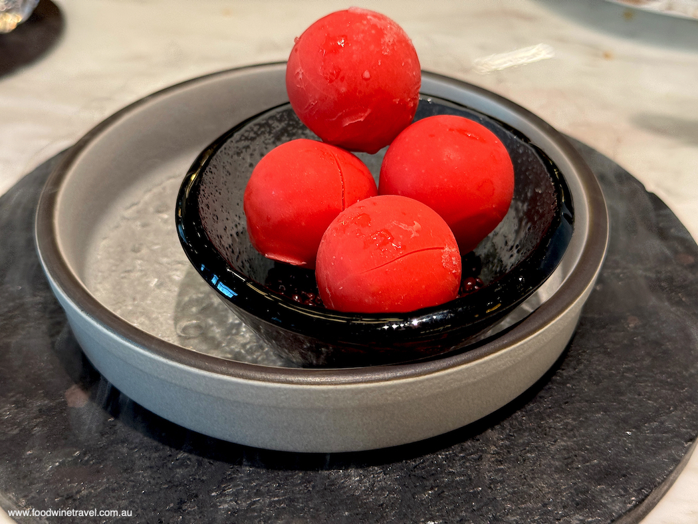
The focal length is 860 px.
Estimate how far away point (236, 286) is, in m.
0.222
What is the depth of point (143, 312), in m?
0.275
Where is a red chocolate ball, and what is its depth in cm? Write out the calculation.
Pixel: (354, 79)
Endpoints: (336, 12), (374, 151)
Size in pixels = sqrt((374 - 336)^2 + (151 - 12)^2) = 144 px
Physical size: about 4.3 cm
Distance from the camera = focal length * physical size / size in pixels = 860 * 4.3 / 144 = 25.7 cm
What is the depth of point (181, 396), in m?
0.228
